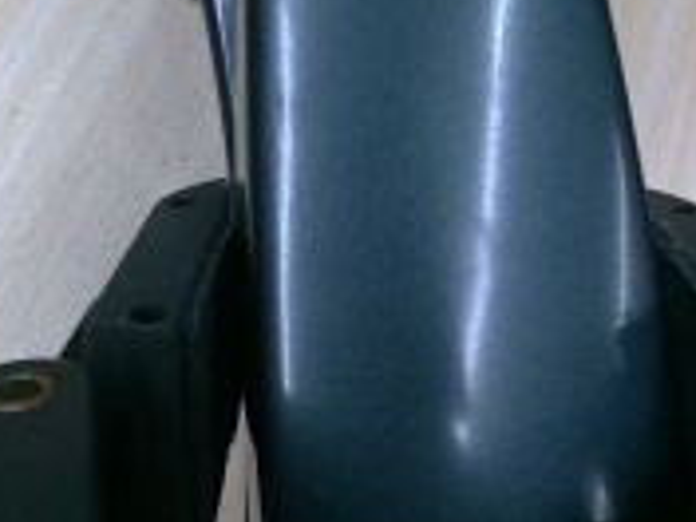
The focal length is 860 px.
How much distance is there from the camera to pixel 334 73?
0.276 ft

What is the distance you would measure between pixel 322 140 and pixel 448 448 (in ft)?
0.103

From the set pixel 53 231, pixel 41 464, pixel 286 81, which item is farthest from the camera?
pixel 53 231

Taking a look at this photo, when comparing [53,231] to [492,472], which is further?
[53,231]

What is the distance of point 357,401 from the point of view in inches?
3.12

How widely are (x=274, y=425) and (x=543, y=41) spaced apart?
0.045 m

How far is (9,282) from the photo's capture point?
6.03 inches

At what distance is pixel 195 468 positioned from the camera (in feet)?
0.260

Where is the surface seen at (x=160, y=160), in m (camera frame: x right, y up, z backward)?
(-0.035, 0.019, -0.163)

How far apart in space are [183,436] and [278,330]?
1.3 cm

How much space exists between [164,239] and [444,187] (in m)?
0.030

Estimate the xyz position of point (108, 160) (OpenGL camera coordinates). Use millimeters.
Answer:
(-45, 19, -162)

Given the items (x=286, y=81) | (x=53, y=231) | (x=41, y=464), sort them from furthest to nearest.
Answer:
(x=53, y=231) → (x=286, y=81) → (x=41, y=464)

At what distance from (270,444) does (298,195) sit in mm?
24

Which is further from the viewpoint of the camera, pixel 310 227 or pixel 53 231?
pixel 53 231

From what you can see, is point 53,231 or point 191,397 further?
point 53,231

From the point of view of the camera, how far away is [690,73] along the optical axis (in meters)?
0.177

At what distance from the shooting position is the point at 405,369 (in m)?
0.079

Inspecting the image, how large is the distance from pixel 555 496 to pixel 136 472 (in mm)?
38

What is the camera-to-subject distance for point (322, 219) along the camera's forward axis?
82mm

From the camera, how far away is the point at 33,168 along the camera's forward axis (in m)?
0.160

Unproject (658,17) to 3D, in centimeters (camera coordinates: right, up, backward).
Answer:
(6.6, 5.2, -18.1)

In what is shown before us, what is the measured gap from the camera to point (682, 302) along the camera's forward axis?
0.084 meters
